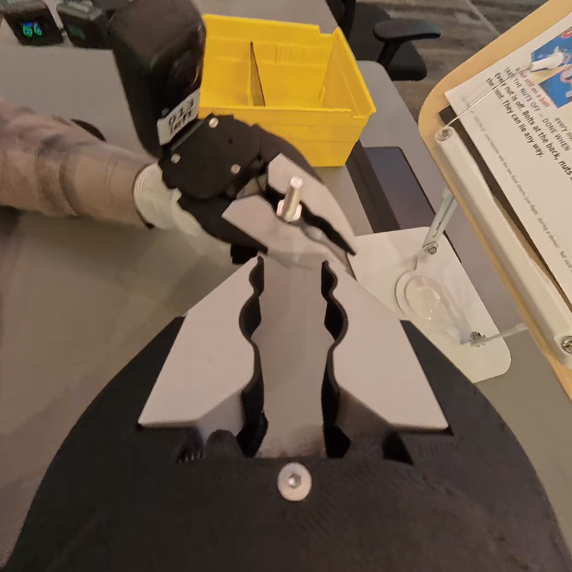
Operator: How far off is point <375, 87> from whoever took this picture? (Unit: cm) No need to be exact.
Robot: ~59 centimeters
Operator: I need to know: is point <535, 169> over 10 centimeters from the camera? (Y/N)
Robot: Y
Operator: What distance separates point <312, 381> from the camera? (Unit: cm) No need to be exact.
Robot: ~31 centimeters
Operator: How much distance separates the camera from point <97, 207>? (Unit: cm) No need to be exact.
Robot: ~29 centimeters
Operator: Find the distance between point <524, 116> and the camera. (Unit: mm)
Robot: ~223 millimeters
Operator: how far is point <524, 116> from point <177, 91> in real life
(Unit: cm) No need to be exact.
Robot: ~26 centimeters
